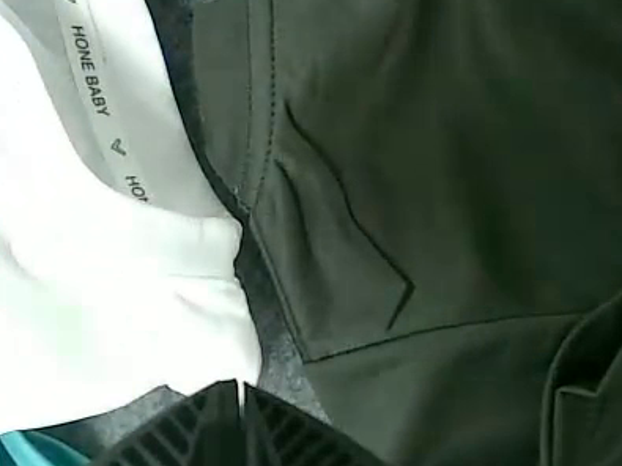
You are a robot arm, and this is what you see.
1. Where along the depth axis is the olive shirt located at x=488, y=139, counting from the camera?
About 8.6 in.
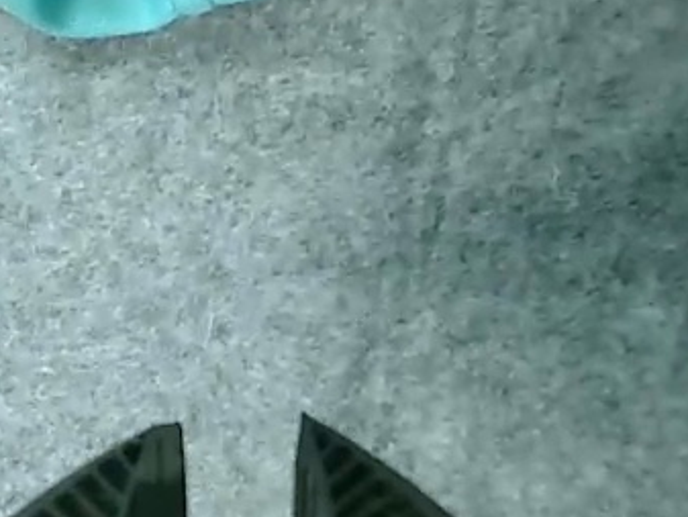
2. Where along the depth axis is the spot at pixel x=58, y=432, counting from the camera?
About 7.4 in.
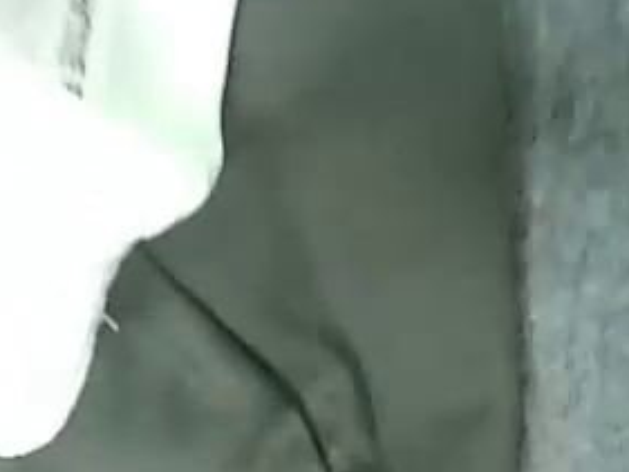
3. Where along the depth axis is the olive-grey shirt located at x=271, y=312, counting from the camera?
About 7.1 in.
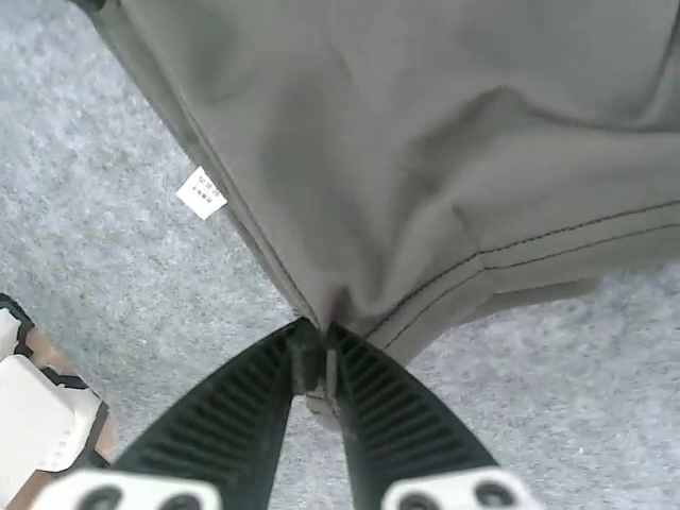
4. Where along the depth axis is the small white label located at x=200, y=191, counting from the camera?
About 7.1 in.
